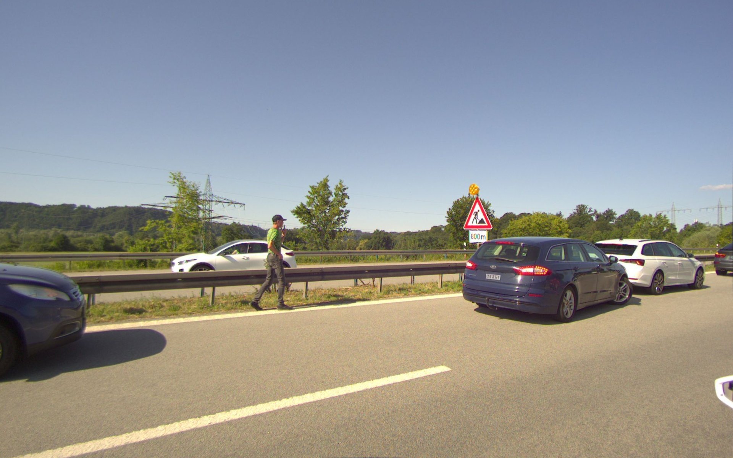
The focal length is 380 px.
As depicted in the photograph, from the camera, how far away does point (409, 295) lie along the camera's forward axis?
8768 mm

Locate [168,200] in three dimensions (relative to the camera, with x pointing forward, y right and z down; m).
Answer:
(22.00, -11.73, -1.77)

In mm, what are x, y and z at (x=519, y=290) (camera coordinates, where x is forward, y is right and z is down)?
(6374, 2543, 957)

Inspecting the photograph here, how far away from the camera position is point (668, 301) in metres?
8.65

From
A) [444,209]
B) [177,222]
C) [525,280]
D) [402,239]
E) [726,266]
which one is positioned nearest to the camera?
[525,280]

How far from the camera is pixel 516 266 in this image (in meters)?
6.41

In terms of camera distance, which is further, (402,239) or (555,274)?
(402,239)

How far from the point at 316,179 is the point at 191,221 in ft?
35.4

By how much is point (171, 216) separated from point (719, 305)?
23564mm

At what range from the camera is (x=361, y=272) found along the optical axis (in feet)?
28.9

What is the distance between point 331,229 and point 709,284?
23.4 meters

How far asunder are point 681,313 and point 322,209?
25.4 m

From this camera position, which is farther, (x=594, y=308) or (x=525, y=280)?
(x=594, y=308)

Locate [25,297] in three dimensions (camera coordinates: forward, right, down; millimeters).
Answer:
(3753, -3430, 636)

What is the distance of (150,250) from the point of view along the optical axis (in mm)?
18120

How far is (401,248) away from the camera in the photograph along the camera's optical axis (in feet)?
84.5

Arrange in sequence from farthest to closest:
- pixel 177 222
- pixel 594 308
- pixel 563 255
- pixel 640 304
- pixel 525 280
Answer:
pixel 177 222, pixel 640 304, pixel 594 308, pixel 563 255, pixel 525 280

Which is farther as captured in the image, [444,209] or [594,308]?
[444,209]

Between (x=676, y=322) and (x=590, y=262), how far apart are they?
165cm

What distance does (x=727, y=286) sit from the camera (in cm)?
1143

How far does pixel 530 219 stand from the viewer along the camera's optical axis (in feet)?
165

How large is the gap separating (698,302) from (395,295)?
23.0 ft

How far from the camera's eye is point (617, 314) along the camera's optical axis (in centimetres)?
712
